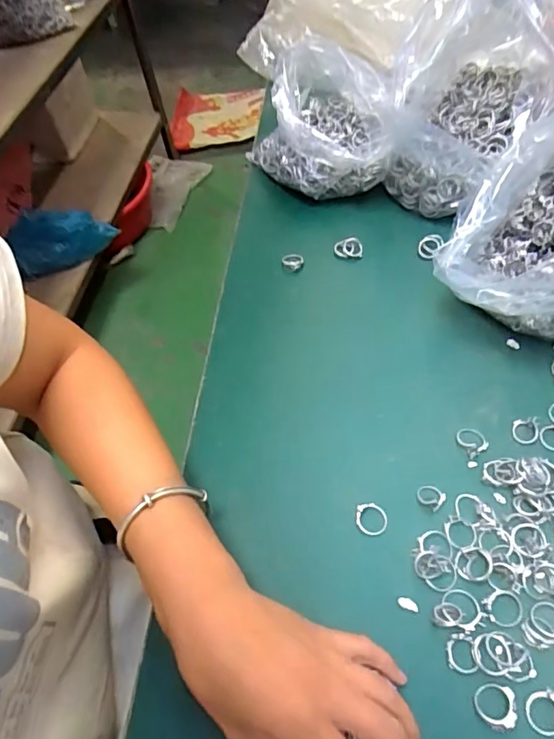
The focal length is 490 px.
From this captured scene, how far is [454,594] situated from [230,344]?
0.26 metres

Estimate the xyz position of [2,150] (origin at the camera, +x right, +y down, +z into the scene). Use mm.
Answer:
(-726, -578, 1301)

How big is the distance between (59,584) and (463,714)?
0.777ft

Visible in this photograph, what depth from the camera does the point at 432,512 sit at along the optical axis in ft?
1.12

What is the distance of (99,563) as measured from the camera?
1.129 ft

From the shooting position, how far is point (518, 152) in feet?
1.26

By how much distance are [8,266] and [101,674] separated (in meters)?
0.26

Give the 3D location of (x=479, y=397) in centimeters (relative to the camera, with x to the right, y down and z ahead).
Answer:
(16.2, 2.3, 39.4)

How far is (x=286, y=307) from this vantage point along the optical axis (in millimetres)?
459

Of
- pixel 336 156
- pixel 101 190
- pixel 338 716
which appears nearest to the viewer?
pixel 338 716

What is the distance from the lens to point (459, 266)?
0.40 meters

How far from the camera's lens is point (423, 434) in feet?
1.24

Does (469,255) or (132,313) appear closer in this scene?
(469,255)

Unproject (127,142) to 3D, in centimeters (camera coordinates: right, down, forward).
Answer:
(-46.0, -70.1, 151.9)

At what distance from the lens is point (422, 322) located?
0.44 meters

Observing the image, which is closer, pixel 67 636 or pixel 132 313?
pixel 67 636

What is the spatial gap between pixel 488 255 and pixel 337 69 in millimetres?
272

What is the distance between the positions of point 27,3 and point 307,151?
38.12 inches

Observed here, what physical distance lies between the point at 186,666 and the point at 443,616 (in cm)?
15.4

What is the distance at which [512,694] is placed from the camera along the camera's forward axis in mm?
275

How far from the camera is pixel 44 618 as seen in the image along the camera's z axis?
0.742 ft

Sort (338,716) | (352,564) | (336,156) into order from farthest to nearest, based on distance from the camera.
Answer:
(336,156)
(352,564)
(338,716)

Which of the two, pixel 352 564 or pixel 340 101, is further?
pixel 340 101
